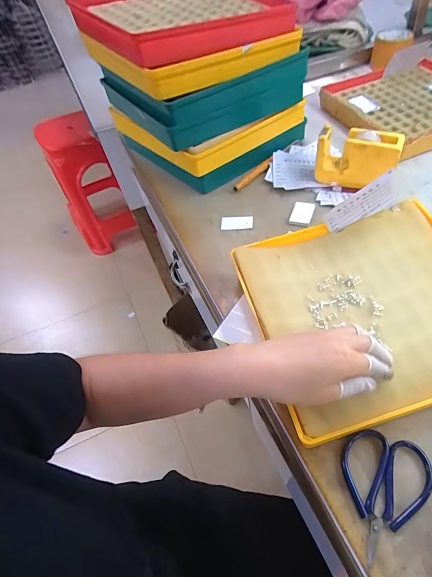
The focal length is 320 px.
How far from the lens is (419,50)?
747 millimetres

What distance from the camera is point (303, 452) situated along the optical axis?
28.6 cm

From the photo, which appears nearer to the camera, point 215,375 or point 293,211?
point 215,375

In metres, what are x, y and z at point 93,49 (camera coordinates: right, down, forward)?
(-0.186, -0.371, 0.659)

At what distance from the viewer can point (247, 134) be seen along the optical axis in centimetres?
61.1

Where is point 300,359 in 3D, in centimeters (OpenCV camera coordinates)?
(7.1, 6.1, 25.0)

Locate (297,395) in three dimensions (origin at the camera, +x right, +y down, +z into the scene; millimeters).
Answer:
(69, 91, 249)

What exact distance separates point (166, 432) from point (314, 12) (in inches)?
49.58

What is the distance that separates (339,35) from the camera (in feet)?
2.911

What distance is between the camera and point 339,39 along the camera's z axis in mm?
889

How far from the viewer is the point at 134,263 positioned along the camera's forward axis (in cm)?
176.6

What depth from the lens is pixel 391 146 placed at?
0.508 metres

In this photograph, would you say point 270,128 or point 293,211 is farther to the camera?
point 270,128

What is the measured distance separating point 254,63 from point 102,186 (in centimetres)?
156.6

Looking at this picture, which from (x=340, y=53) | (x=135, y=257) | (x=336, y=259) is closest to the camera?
(x=336, y=259)

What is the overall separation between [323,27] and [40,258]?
1595 mm

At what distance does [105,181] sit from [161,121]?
150.5 cm

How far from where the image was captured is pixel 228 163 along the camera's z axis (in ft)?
2.028

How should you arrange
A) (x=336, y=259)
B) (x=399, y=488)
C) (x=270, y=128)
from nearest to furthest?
1. (x=399, y=488)
2. (x=336, y=259)
3. (x=270, y=128)

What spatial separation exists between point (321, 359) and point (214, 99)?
45.6 centimetres

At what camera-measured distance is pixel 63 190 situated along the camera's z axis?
5.591 feet

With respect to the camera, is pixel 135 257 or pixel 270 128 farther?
pixel 135 257

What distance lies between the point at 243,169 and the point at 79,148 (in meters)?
1.108
